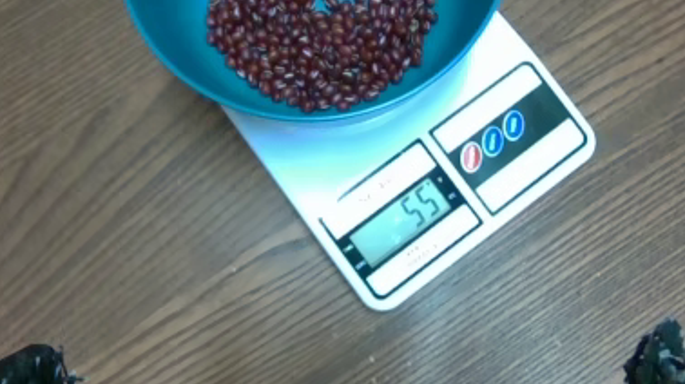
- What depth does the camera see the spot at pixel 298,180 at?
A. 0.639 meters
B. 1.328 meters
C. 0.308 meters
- C. 0.308 meters
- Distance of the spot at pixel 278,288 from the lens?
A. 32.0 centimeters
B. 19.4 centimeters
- A. 32.0 centimeters
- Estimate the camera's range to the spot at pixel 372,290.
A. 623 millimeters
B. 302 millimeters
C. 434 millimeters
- B. 302 millimeters
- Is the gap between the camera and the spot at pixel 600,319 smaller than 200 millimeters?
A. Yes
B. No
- B. No
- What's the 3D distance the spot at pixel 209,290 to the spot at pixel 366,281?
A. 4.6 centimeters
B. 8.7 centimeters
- B. 8.7 centimeters
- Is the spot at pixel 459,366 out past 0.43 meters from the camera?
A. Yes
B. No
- B. No
